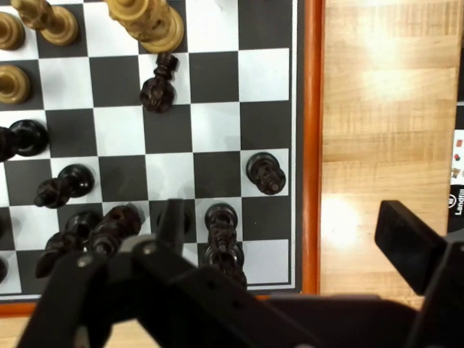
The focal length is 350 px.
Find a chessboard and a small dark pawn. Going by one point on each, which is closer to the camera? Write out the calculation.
Chessboard: at (158, 157), depth ≈ 29.5 cm
Small dark pawn: at (158, 91), depth ≈ 26.3 cm
Compare the depths: 26.3 < 29.5
Closer to the camera: small dark pawn
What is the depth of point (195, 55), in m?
0.279
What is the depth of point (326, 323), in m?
0.086
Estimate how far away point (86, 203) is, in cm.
30.2
